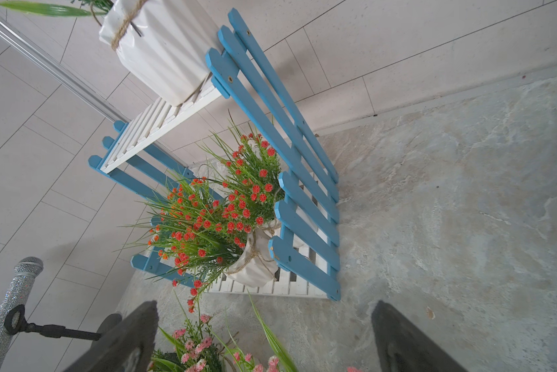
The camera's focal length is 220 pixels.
In the wrist camera image, does the gripper need to move up or down to point straight at the white ribbed pot seen at 163,56? Reply in plain English.
=> The gripper, to aim squarely at the white ribbed pot seen at 163,56, must move in the image up.
How far across, left or right, is the white ribbed pot seen at 163,56 from the jaws, in inches? Reply in plain English.
=> I need to move sideways to line up with the white ribbed pot seen at 163,56, and the move is 3.7 inches left.
The white ribbed pot seen at 163,56 — how far ahead of the fingertips along the approach axis, in inches? Reply in plain English.
=> Counting only the direction the gripper points, the white ribbed pot seen at 163,56 is ahead of the jaw tips by 6.4 inches.
